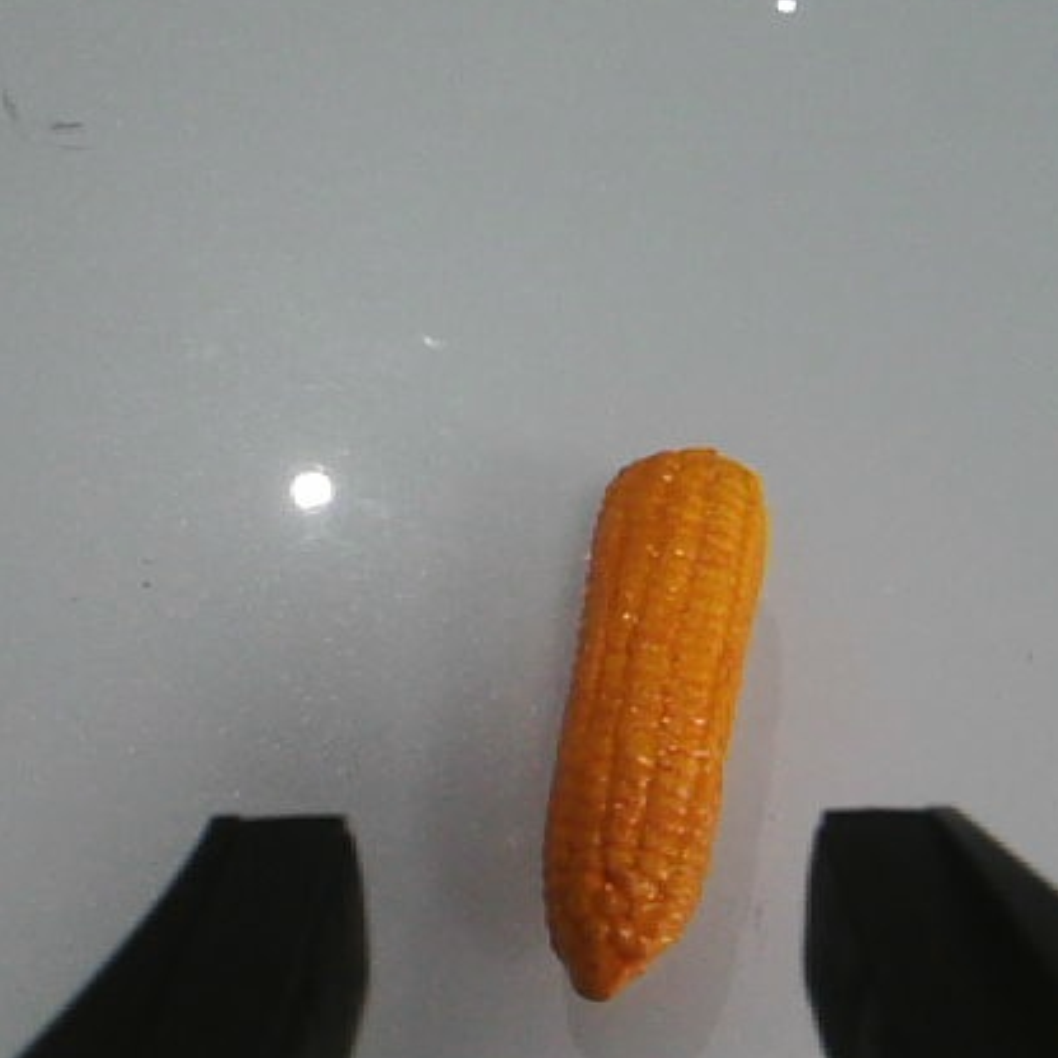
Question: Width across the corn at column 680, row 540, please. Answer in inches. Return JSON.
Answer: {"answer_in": 1.5}

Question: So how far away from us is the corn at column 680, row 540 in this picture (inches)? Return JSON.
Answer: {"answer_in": 11.9}

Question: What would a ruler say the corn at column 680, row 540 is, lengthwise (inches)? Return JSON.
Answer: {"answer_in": 5.3}

